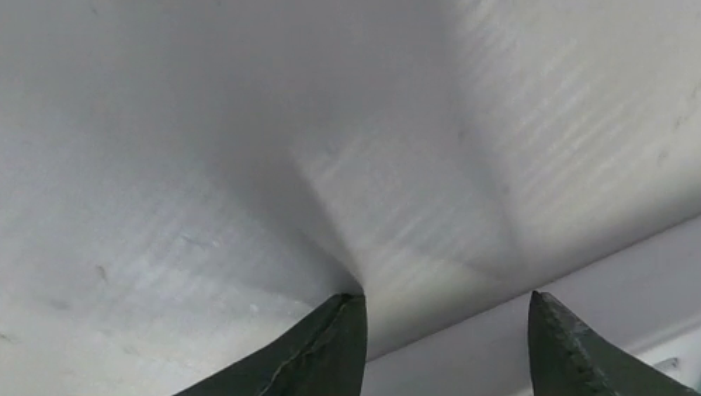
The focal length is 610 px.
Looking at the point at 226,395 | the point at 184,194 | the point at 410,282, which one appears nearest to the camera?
the point at 226,395

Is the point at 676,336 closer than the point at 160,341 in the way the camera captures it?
Yes

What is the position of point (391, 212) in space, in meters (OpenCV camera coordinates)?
(0.010, 0.003, 0.141)

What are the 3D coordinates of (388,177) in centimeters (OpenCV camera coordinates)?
(0.9, -0.5, 13.5)

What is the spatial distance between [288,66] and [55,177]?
4.7 centimetres

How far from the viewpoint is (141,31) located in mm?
109

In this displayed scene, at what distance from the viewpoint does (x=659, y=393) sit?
0.08 m

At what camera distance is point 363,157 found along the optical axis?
0.428ft

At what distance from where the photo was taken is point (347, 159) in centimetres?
13.0

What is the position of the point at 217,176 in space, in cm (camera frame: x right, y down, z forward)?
(-2.5, -0.4, 12.8)

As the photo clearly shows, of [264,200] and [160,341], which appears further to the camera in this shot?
[160,341]

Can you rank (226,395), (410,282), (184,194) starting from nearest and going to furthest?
(226,395)
(184,194)
(410,282)

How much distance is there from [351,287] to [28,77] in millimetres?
79

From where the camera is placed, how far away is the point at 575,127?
0.13m

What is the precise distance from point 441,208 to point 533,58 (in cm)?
4.0

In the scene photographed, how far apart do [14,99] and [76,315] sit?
0.05 metres

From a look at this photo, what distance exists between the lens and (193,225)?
13.5cm

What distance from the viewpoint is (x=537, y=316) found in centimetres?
12.8

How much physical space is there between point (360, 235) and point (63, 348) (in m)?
0.07

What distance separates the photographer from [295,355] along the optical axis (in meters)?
0.10

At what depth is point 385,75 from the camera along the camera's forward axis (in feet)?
0.39

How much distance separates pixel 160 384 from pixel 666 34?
14.6 centimetres

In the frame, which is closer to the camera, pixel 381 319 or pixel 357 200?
pixel 357 200
